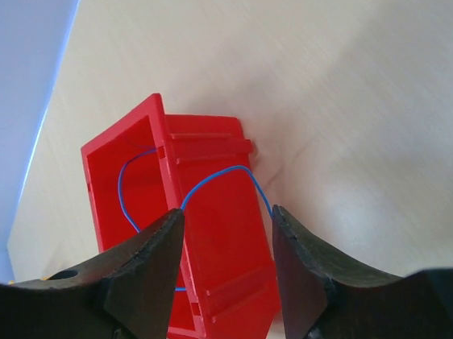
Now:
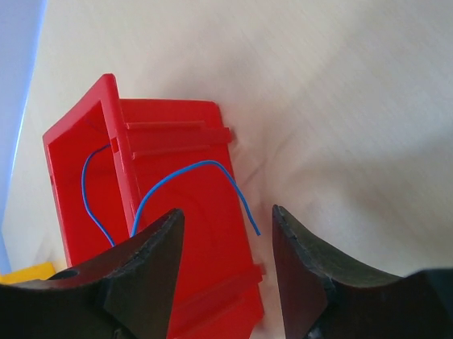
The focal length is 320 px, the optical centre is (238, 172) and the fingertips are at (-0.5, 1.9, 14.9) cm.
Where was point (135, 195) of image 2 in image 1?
[179, 195]
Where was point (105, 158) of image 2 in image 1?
[139, 166]
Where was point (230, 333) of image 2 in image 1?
[255, 319]
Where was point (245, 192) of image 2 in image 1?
[266, 194]
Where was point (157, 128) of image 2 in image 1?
[194, 139]
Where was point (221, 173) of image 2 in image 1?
[248, 177]
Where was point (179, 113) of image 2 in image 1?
[210, 127]
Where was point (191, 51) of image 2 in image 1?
[214, 74]
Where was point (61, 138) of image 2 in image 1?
[100, 150]
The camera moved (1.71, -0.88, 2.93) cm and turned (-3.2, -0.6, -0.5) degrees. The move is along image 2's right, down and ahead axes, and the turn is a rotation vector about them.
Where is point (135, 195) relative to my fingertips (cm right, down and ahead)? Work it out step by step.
Same point in image 1: (179, 195)
Lens distortion: small
Without the rotation = (179, 195) rotated by (3.2, 0.6, 0.5) degrees = (182, 177)
Disparity in x = 182 - 135 = 47 px
Pixels from centre = 182 - 238 = -56 px
Depth = (focal length · move right - pixels from centre · move ahead) / disparity = (320 · 1.71 - (-56) · 2.93) / 47 = (547.2 - (-164.08)) / 47 = 711.28 / 47 = 15.1 cm
Right of the camera = (x - centre x) · depth / focal length = (135 - 238) · 15.1 / 320 = -4.9 cm
Down from the camera = (y - centre y) · depth / focal length = (195 - 172) · 15.1 / 320 = 1.1 cm
From the fingertips = (right, down, depth) - fingertips = (-4.9, 1.1, 15.1) - (-0.5, 1.9, 14.9) = (-4.4, -0.8, 0.2) cm
Between the fingers? maybe
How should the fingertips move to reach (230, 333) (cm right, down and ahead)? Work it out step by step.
Same point in image 1: (255, 319)
Lens distortion: small
Without the rotation = (255, 319) rotated by (3.2, 0.6, 0.5) degrees = (257, 298)
Disparity in y = 298 - 333 = -35 px
Pixels from centre = 298 - 172 = 126 px
Depth = (focal length · move down - pixels from centre · move ahead) / disparity = (320 · (-0.88) - 126 · 2.93) / (-35) = (-281.6 - 369.18) / (-35) = -650.78 / (-35) = 18.6 cm
Right of the camera ≈ -0.4 cm
Down from the camera ≈ 9.5 cm
From the fingertips = (right, down, depth) - fingertips = (-0.4, 9.5, 18.6) - (-0.5, 1.9, 14.9) = (0.1, 7.6, 3.7) cm
Between the fingers? no
